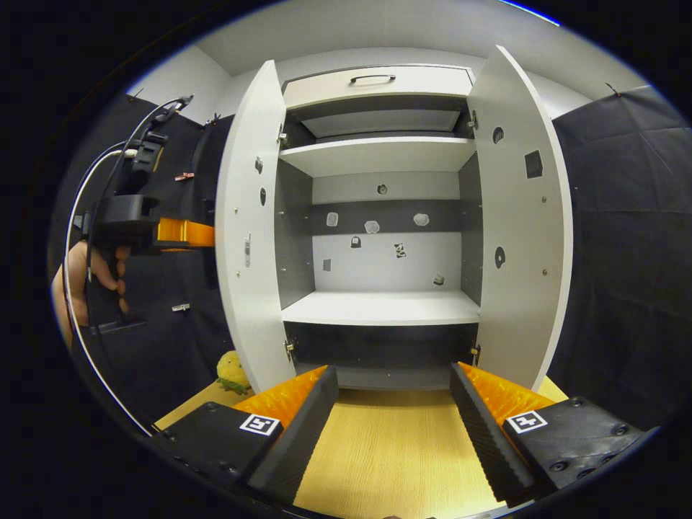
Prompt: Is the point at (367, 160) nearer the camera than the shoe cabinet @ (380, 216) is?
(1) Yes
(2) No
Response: 1

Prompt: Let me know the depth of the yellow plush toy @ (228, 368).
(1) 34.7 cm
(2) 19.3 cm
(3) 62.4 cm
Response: 3

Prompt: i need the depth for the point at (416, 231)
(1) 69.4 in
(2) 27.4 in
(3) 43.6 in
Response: 2

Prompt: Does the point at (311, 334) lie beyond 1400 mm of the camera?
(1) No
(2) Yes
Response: 1

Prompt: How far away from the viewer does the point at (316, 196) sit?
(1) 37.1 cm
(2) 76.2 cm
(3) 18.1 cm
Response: 2

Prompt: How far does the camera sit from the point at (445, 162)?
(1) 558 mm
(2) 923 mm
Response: 1

